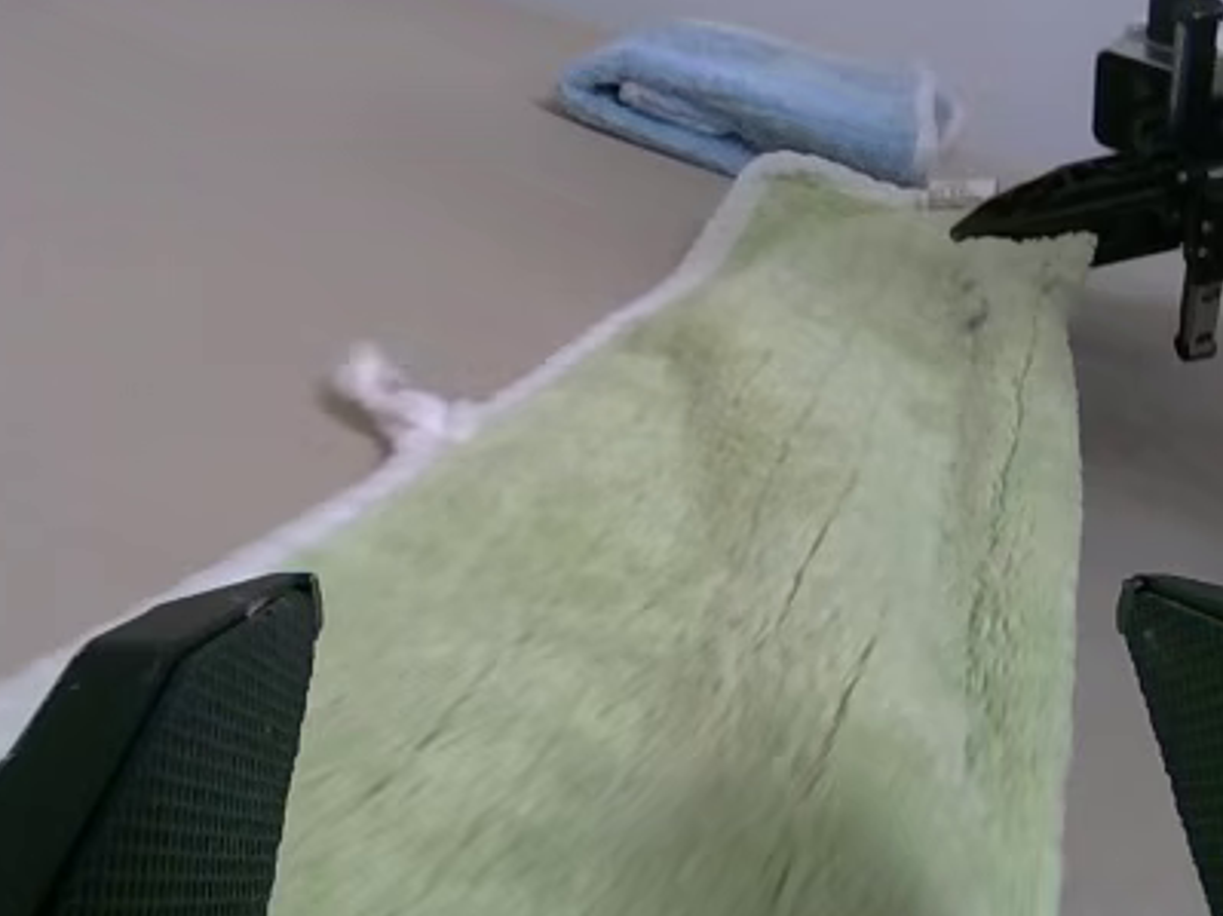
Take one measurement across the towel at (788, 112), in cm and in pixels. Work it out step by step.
Physical size: about 15.4 cm
Edges: (572, 67), (947, 146)
Size in pixels = sqrt((947 - 572)^2 + (146 - 67)^2) = 383 px
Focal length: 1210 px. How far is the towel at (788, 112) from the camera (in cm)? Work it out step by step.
Distance = focal length * physical size / size in pixels = 1210 * 15.4 / 383 = 48.7 cm
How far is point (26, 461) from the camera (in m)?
0.192
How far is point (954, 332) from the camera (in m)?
0.340
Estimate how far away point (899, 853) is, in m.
0.144
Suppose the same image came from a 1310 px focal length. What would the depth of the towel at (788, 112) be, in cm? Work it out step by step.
Distance = focal length * physical size / size in pixels = 1310 * 15.4 / 383 = 52.7 cm
